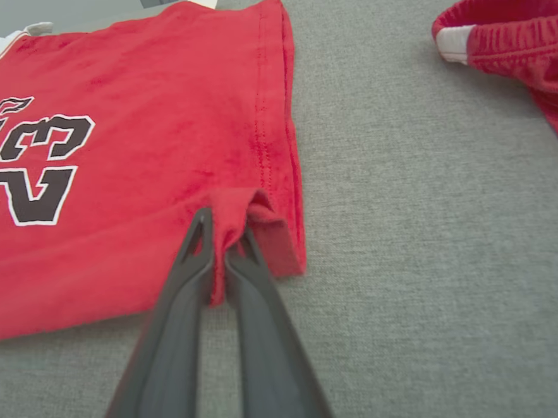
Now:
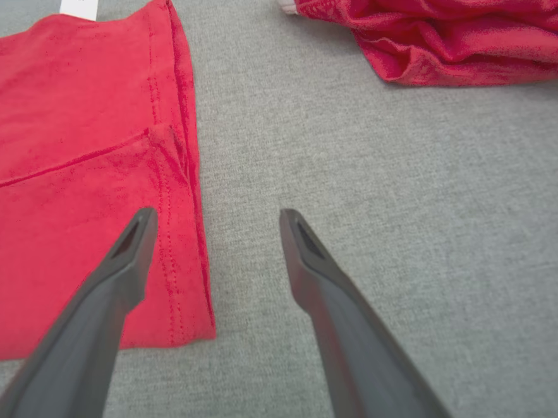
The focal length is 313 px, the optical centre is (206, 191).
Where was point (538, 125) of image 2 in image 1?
out of view
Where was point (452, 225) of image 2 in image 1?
out of view
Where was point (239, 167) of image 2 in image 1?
[402, 244]
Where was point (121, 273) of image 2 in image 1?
on the gripper
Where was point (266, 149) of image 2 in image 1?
[435, 227]
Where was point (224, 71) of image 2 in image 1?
[374, 122]
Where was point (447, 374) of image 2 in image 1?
out of view
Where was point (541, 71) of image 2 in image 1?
out of view
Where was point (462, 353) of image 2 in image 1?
out of view
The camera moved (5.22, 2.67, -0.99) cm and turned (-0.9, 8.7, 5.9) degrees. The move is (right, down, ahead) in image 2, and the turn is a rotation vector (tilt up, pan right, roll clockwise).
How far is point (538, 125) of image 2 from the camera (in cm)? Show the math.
Same point in image 1: out of view, so can't triangulate
Estimated depth ≈ 15.2 cm
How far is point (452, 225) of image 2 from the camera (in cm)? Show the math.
Same point in image 1: out of view, so can't triangulate
Estimated depth ≈ 13.6 cm
